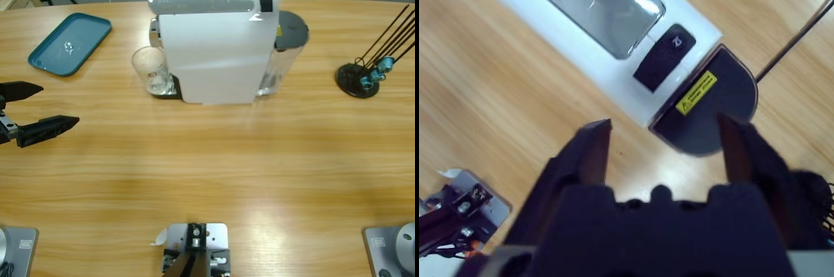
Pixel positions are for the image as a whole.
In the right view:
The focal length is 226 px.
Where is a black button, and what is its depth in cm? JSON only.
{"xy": [665, 56], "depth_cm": 15.6}
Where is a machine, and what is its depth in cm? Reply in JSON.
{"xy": [563, 7], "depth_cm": 15.8}
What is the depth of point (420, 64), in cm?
37.3
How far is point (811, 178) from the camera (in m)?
0.38
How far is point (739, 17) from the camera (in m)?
0.37
